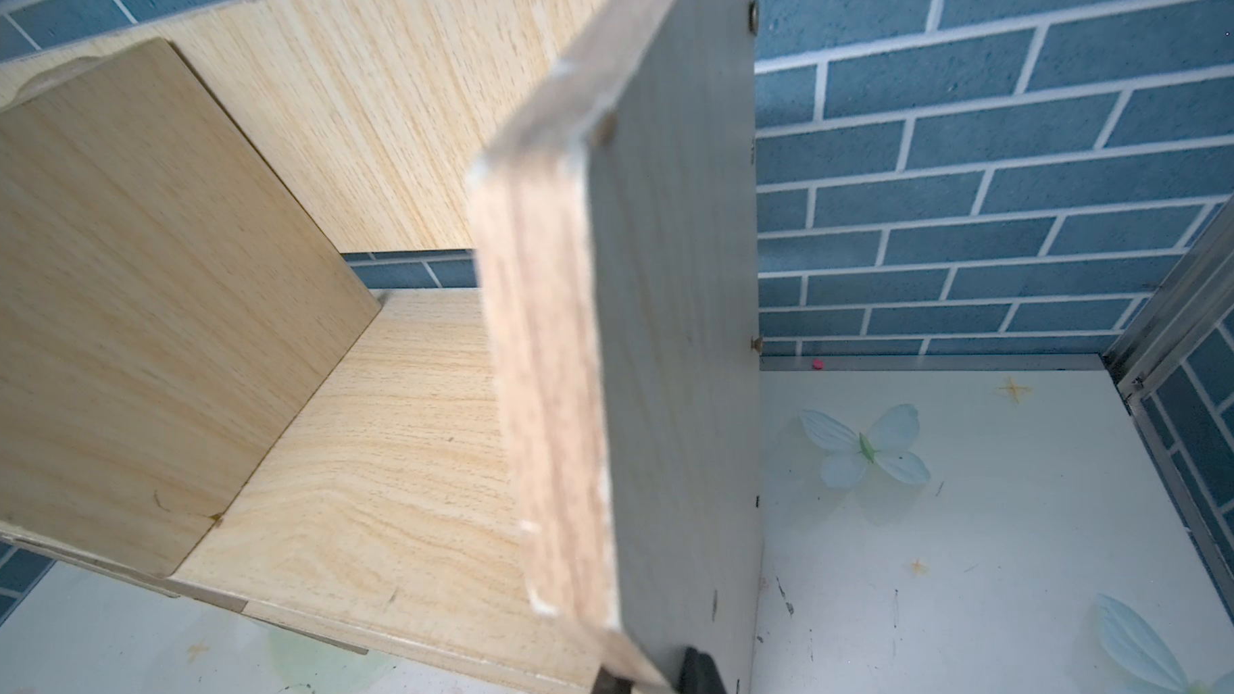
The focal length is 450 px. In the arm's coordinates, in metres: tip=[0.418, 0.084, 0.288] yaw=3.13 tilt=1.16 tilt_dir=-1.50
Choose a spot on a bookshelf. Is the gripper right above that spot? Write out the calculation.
Bookshelf: at (384, 429)
Spot straight below the gripper: (645, 672)
Gap right in the picture ≈ -0.121 m
Gap up in the picture ≈ 0.099 m
Picture right, in the arm's axes = (cos(yaw), sin(yaw)) = (cos(3.13), sin(3.13)) = (-1.000, 0.012)
Picture up, in the arm's axes = (-sin(yaw), cos(yaw)) = (-0.012, -1.000)
Move = gap right × picture right + gap up × picture up = -0.121 × (-1.000, 0.012) + 0.099 × (-0.012, -1.000) = (0.120, -0.100) m
Goal = tip + move = (0.418, 0.084) + (0.120, -0.100) = (0.538, -0.016) m
Length of the move = √(0.120² + (-0.100)²) = 0.156 m
Lined up (within 0.02 m)? 0.156 ≥ 0.02, so no
